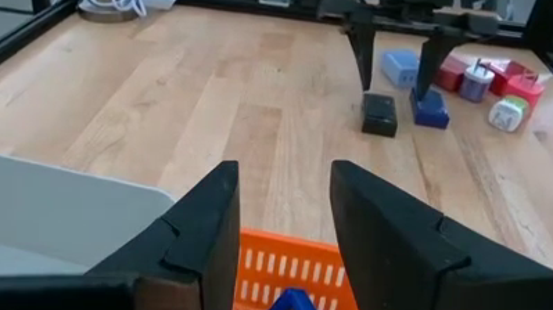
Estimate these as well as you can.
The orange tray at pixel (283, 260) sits 7 in from the gripper's fingertips.
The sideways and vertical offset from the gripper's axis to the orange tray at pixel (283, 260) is 1 in to the right and 5 in down.
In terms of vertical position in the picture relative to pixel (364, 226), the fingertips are further up.
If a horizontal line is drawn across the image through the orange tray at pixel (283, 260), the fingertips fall above it.
